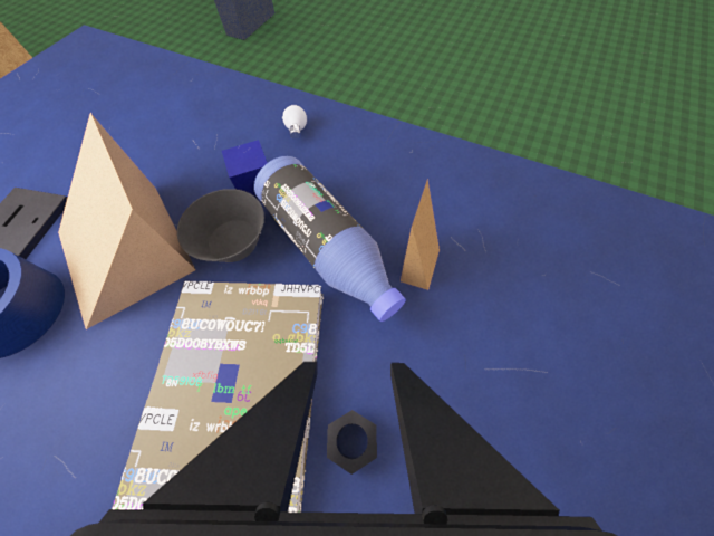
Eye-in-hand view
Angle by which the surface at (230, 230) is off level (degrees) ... 0
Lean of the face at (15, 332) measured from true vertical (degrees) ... 0
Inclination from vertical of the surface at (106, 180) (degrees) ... 48
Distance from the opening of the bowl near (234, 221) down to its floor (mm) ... 33
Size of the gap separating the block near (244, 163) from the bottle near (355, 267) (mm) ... 15
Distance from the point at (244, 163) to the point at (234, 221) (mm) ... 66
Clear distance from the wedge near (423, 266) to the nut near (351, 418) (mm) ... 132
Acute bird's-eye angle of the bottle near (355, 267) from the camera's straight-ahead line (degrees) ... 34
